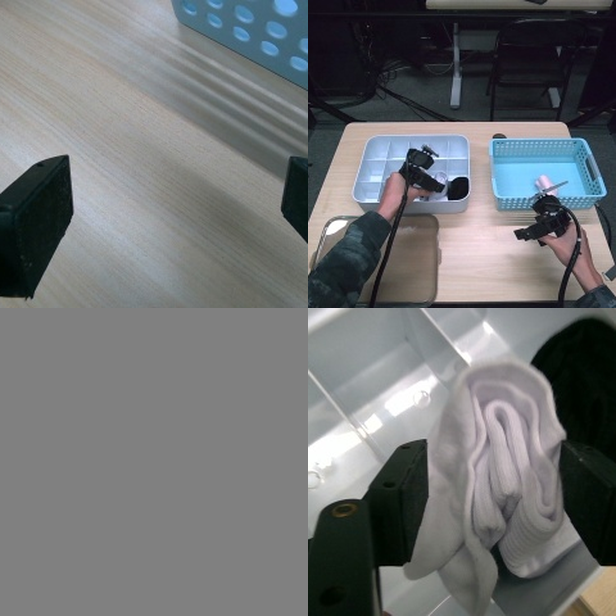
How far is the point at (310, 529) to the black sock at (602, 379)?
approx. 17.7 centimeters

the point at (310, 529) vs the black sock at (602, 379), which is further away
the point at (310, 529)

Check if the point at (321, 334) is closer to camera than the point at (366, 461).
yes

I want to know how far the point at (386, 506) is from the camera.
approx. 7.0 centimeters

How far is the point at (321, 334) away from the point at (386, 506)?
approx. 11.2 centimeters

